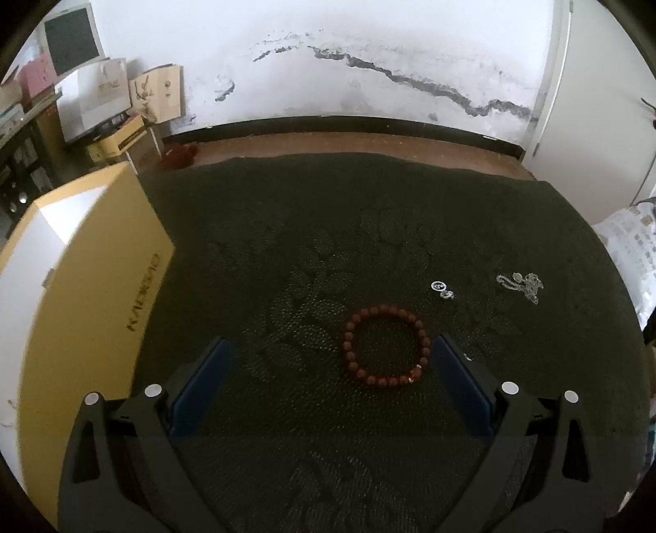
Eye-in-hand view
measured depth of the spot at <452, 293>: 19.7 cm
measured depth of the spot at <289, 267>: 21.4 cm
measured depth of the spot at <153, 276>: 18.6 cm
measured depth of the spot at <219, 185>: 29.0 cm
